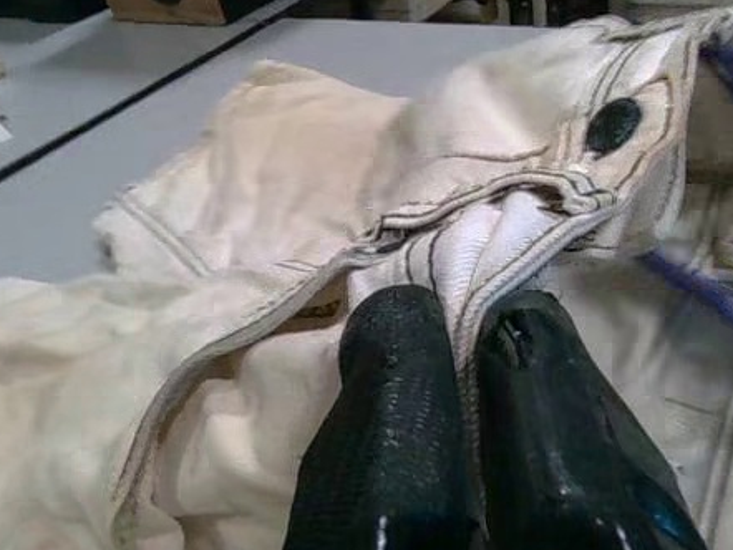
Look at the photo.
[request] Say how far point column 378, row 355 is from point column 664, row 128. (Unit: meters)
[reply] 0.102 m.
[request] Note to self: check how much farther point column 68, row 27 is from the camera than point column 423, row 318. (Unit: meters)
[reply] 0.848 m.
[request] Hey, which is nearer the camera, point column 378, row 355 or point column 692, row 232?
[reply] Point column 378, row 355.
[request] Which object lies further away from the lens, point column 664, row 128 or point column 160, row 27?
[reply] Point column 160, row 27.
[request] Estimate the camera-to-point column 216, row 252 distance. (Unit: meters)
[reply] 0.401 m.
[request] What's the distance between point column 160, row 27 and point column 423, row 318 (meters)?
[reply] 0.875 m.
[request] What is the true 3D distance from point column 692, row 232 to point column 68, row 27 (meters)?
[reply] 0.891 m.
